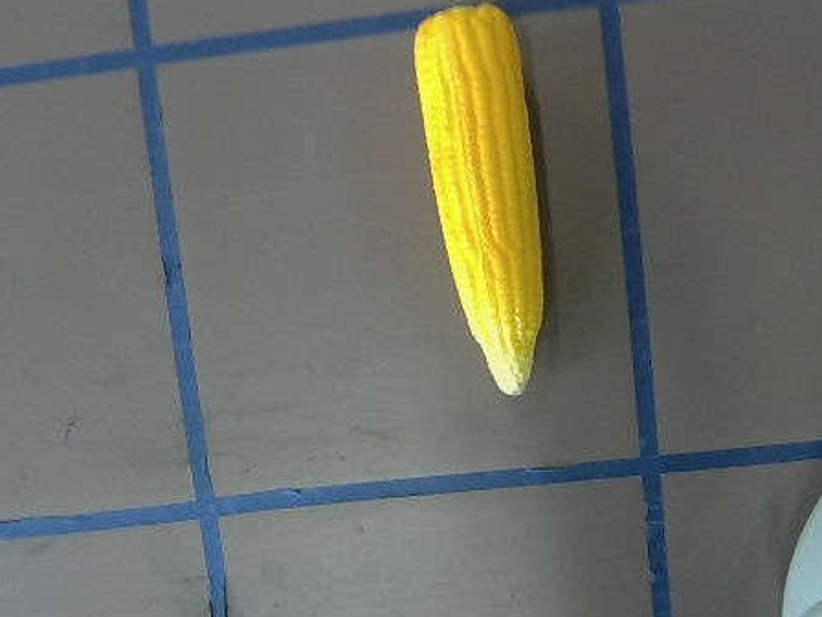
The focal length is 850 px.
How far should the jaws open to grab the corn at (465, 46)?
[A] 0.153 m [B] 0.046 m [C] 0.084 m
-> B
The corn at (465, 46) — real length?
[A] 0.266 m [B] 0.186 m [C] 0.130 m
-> B
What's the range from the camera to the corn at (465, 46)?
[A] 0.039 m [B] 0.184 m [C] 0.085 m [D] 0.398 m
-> D
